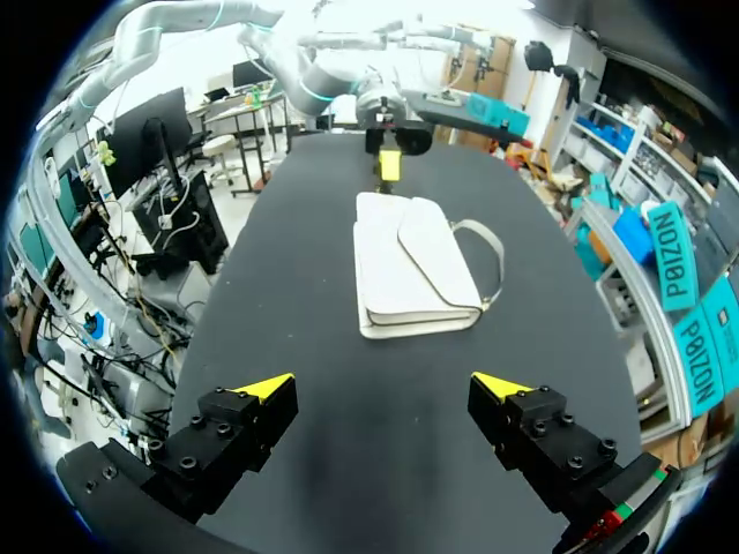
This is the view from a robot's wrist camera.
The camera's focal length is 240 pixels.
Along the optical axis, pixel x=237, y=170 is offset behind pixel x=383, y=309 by 171.9 cm.
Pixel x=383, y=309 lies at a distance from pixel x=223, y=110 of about 387.9 cm.
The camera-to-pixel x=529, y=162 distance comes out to 266.5 cm.
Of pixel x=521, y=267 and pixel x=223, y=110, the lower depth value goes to pixel x=521, y=267.
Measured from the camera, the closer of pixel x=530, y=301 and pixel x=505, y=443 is pixel x=505, y=443.
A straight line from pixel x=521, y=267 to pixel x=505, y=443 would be 37.3 cm long.
